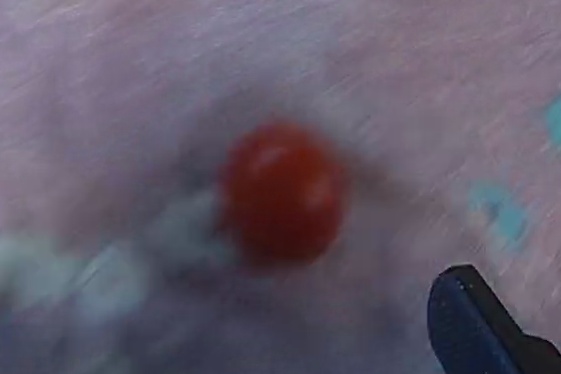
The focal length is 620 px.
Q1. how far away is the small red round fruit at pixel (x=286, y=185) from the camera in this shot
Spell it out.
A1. five inches

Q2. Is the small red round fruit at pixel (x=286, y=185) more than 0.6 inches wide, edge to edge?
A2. yes

